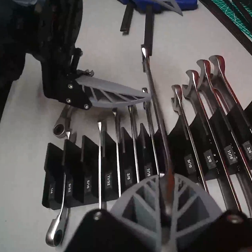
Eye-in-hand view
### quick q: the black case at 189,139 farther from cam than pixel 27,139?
Nope.

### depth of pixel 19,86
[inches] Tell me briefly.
I'd estimate 13.6 inches.

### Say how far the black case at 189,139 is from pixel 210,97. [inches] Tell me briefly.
That's roughly 2.5 inches.

